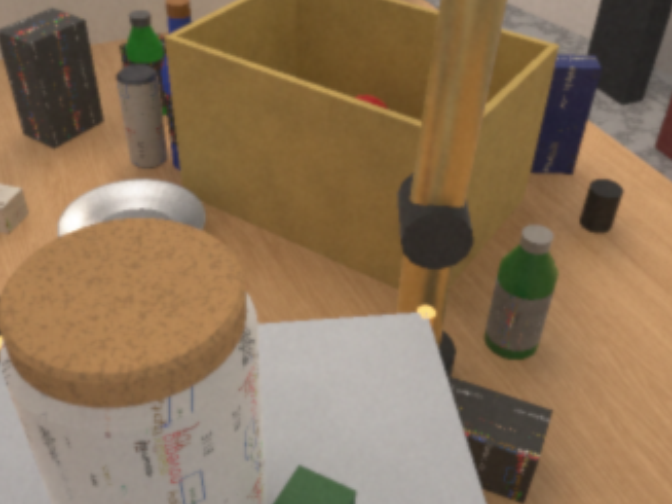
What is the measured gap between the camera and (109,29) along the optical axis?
139.2cm

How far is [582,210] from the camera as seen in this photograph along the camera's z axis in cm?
102.3

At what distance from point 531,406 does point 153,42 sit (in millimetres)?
757

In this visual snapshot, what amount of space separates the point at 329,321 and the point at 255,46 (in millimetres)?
692

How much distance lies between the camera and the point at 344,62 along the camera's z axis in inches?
43.83

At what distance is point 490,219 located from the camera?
3.172ft

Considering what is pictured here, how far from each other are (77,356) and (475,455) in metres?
0.524

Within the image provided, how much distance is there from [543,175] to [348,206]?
14.18 inches

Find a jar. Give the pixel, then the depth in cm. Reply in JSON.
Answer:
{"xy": [142, 408], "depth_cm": 23.5}

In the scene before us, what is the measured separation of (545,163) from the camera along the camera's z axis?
1110 millimetres

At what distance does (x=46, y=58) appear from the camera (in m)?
1.061

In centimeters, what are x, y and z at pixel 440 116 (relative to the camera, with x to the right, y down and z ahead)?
(8.1, -10.5, 61.5)

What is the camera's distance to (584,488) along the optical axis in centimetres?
72.0

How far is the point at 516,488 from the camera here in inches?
27.35

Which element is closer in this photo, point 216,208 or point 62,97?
point 216,208

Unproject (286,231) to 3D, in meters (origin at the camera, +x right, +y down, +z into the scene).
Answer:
(-0.061, -0.025, 0.981)
